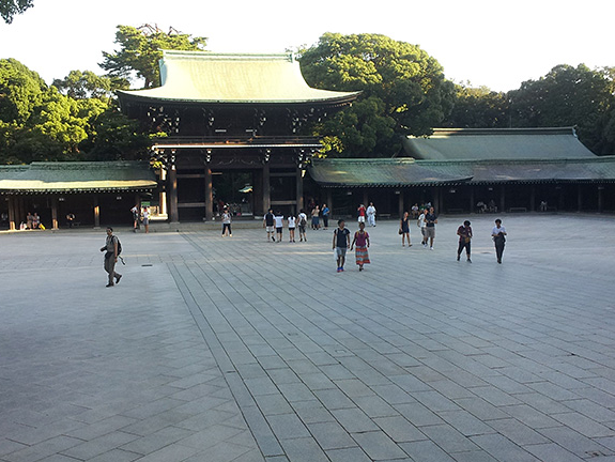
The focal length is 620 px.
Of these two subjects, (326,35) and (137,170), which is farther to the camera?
(326,35)

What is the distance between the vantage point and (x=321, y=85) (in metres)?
47.8

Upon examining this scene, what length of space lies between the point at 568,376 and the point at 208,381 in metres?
4.41

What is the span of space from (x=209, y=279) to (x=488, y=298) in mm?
7254

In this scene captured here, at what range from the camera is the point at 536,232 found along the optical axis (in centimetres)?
3015

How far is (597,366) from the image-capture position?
26.4 feet

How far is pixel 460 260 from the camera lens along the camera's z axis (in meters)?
19.5

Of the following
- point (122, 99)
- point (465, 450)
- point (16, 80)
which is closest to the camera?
point (465, 450)

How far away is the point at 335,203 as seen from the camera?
43597mm

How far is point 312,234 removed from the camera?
1233 inches

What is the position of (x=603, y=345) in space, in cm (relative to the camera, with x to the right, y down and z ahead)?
(429, 167, 909)

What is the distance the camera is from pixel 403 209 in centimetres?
4466

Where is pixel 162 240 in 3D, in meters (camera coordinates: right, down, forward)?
(-6.99, 0.44, 29.42)

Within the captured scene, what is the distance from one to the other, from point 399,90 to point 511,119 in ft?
78.6

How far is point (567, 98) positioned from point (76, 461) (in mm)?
65451

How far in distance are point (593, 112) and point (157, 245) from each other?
4890 centimetres

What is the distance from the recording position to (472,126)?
69.3 metres

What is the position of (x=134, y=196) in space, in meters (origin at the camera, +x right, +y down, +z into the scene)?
(-11.18, -2.24, 39.49)

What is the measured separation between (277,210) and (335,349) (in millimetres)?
31057

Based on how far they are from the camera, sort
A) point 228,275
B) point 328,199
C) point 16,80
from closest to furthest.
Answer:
1. point 228,275
2. point 328,199
3. point 16,80

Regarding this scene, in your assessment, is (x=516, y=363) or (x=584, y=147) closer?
(x=516, y=363)

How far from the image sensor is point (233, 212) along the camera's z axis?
46.8 metres

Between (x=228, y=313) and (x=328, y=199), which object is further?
(x=328, y=199)
